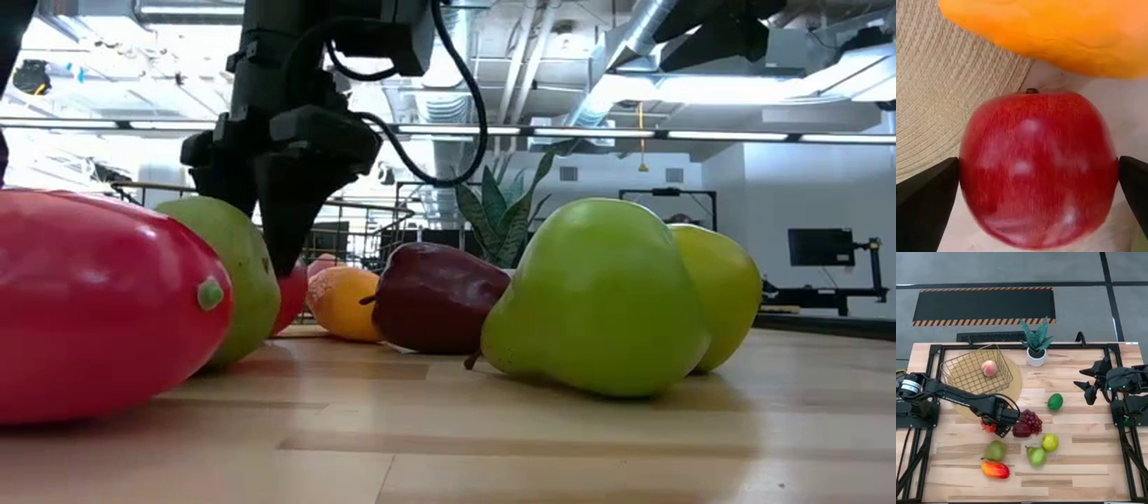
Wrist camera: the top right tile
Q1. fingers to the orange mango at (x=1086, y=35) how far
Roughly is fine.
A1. The orange mango at (x=1086, y=35) is 0.06 metres away.

